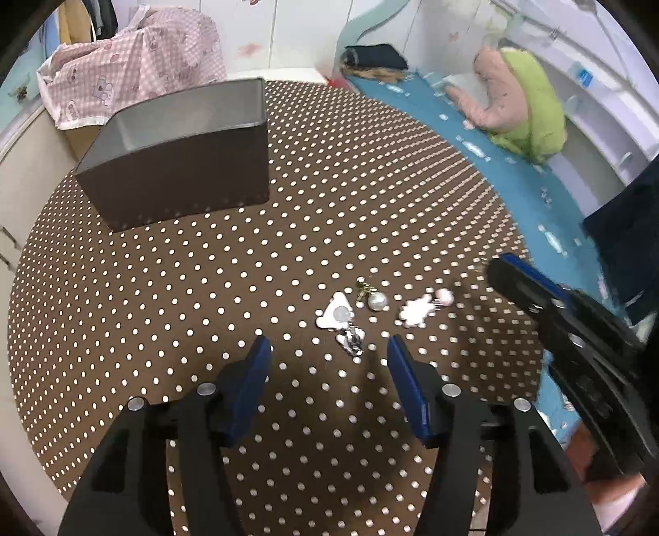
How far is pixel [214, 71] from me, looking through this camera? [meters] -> 0.832 m
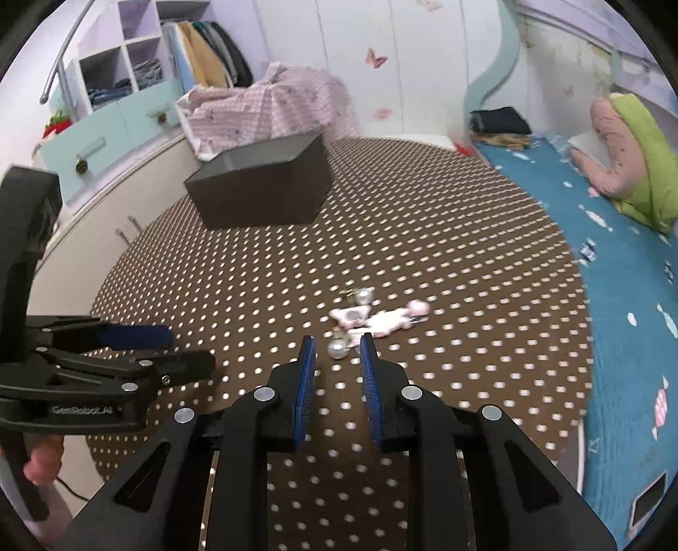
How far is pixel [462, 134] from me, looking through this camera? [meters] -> 1.301 m
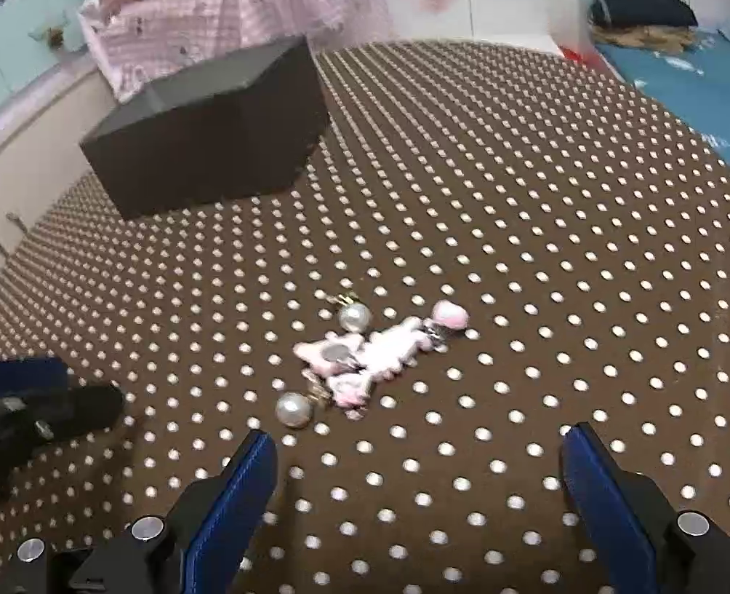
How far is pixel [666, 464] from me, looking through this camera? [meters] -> 0.106 m
